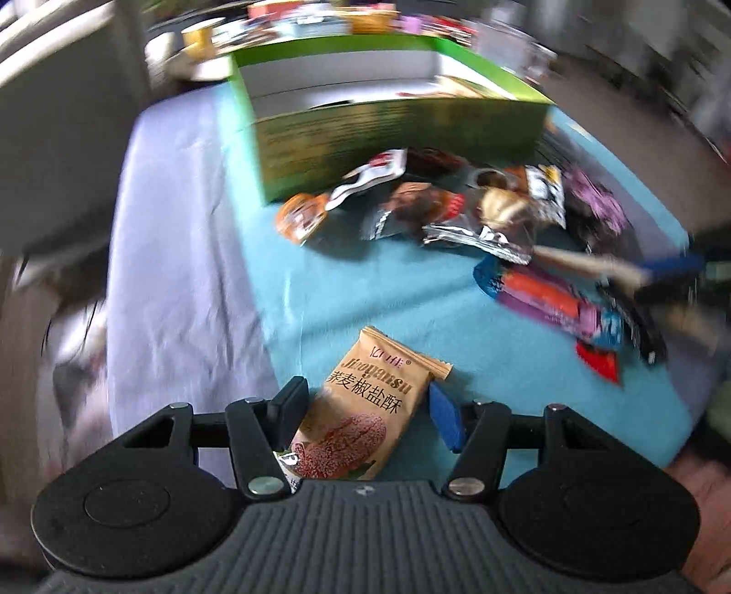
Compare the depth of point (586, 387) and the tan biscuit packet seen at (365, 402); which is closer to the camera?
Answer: the tan biscuit packet seen at (365, 402)
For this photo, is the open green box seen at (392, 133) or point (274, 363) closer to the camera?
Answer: point (274, 363)
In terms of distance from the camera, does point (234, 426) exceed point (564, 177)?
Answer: nope
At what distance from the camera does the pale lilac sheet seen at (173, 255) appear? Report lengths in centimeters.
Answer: approximately 20.5 cm
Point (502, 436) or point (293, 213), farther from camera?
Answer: point (293, 213)
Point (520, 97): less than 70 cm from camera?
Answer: yep
